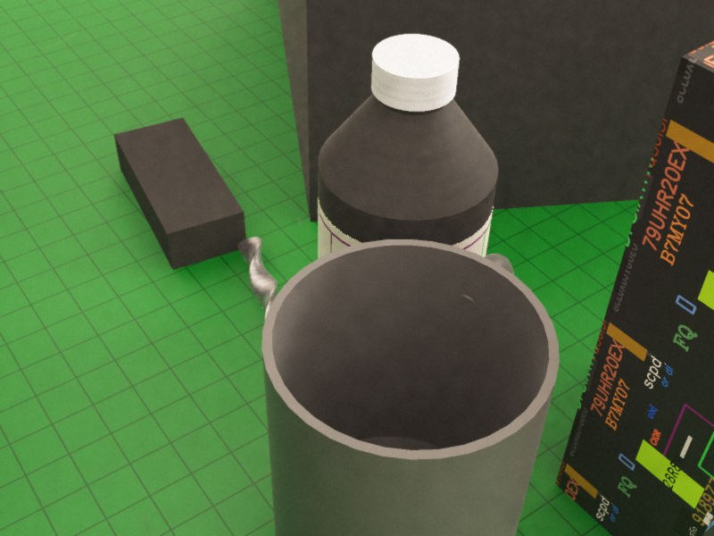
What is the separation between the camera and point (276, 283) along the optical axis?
43.3 centimetres

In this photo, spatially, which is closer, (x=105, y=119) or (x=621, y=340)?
(x=621, y=340)

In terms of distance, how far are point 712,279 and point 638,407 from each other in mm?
65

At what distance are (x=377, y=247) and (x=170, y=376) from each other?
0.472ft

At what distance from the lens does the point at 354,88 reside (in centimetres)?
43.1

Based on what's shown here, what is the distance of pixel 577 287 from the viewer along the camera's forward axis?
45.0 cm

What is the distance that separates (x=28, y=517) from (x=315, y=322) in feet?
0.462

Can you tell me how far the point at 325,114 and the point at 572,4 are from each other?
125 mm

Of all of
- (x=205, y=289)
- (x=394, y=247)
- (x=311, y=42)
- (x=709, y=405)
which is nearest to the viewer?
(x=709, y=405)

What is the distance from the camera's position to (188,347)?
416 millimetres

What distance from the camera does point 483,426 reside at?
34.5 centimetres

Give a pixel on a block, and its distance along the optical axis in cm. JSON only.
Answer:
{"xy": [180, 193], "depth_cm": 46.0}

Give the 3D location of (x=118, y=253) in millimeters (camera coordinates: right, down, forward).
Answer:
(-121, -7, 461)

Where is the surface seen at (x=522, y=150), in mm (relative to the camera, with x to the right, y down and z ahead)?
(85, -60, 469)

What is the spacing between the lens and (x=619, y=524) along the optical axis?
34.2 cm

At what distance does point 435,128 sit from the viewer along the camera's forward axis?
320 mm

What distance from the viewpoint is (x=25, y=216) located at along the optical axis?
0.481 meters
